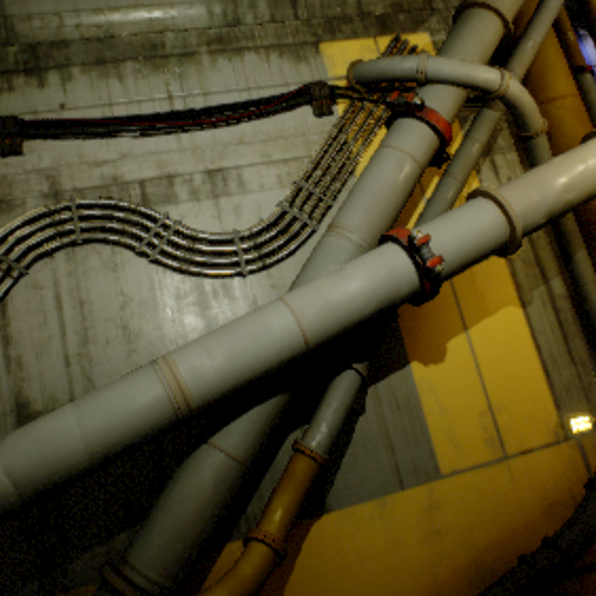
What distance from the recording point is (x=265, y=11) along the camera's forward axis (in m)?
6.88

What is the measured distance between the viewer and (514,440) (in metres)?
6.46

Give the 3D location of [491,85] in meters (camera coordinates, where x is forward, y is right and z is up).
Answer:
(6.26, 1.86, 2.06)

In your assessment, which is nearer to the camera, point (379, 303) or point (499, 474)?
point (379, 303)

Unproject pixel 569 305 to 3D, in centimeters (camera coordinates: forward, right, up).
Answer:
(689, 275, -4)

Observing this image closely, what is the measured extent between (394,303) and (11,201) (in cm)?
348

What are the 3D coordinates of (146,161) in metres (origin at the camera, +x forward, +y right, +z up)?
(6.30, -1.43, 1.32)

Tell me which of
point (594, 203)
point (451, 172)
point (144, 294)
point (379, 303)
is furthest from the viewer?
point (594, 203)

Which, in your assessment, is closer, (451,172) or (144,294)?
(144,294)

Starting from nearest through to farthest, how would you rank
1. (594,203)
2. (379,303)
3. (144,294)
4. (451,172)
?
(379,303), (144,294), (451,172), (594,203)

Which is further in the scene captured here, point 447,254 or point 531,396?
point 531,396

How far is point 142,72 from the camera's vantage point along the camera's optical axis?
21.3 ft

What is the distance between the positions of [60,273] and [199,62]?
2522 millimetres

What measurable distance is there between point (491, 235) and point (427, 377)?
1576mm

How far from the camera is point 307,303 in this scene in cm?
506

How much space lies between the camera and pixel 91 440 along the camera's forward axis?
457cm

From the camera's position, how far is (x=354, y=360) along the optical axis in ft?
18.9

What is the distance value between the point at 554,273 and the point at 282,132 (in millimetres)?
3142

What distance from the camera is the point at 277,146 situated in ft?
21.7

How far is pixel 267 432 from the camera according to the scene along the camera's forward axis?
17.6 feet

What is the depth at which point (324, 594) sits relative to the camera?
5.84 m

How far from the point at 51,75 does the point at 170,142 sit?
1.30m

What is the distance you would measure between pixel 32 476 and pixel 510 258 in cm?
477
